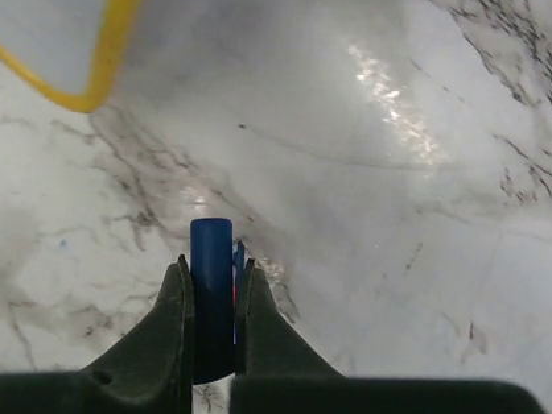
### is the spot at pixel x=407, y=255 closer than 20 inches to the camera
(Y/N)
Y

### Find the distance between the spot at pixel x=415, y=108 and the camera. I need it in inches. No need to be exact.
7 inches

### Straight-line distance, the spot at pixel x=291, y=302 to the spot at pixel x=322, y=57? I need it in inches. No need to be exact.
3 inches

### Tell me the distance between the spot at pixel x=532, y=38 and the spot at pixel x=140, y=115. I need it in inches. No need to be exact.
5 inches

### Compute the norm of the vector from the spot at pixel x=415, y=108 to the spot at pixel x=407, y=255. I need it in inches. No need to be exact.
2 inches

